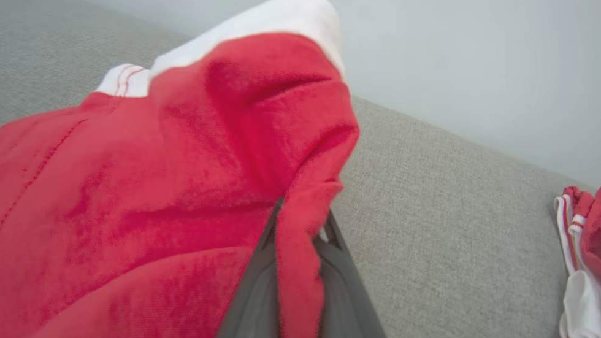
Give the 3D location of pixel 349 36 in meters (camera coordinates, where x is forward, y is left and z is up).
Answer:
(0.427, -0.067, 0.182)

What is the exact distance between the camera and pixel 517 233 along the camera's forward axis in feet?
0.66

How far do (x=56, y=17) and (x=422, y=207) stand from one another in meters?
0.42

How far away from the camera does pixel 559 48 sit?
340mm

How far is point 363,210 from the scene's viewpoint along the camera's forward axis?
19.4 centimetres

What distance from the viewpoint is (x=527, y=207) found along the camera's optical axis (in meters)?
0.22

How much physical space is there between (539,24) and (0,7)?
0.61m

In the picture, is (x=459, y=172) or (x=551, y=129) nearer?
(x=459, y=172)

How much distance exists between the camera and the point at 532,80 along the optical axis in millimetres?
369

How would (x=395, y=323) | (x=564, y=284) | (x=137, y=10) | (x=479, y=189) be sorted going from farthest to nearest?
(x=137, y=10), (x=479, y=189), (x=564, y=284), (x=395, y=323)

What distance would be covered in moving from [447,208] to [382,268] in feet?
0.25

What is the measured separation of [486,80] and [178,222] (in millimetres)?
420

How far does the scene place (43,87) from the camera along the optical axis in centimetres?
24.0

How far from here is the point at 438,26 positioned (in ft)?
1.24

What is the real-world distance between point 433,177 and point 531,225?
7.8cm

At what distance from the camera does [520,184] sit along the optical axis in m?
0.24

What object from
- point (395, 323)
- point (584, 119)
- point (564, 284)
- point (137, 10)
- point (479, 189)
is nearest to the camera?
point (395, 323)

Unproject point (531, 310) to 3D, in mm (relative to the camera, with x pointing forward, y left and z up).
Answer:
(158, -133, -81)

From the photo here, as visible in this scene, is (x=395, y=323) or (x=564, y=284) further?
(x=564, y=284)

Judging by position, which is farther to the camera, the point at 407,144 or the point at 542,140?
the point at 542,140

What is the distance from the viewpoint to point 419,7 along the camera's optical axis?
37.6 centimetres

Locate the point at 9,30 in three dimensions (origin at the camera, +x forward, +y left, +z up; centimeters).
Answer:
(30.3, 28.6, 13.6)

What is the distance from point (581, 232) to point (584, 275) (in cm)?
4.8
